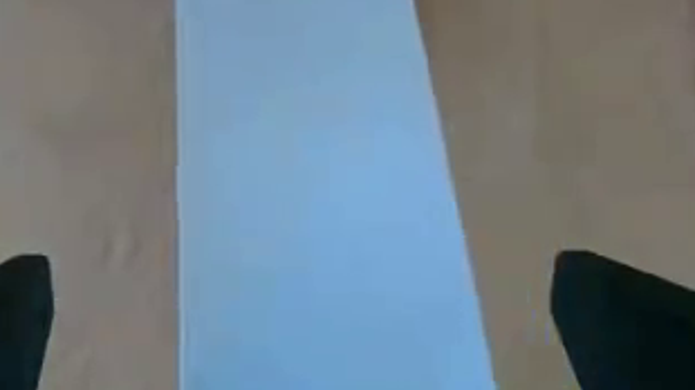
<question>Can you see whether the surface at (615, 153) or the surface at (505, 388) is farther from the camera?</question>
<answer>The surface at (615, 153)</answer>
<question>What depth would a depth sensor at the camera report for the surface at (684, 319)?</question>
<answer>About 0.087 m</answer>
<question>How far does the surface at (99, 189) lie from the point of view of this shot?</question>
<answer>About 0.184 m</answer>
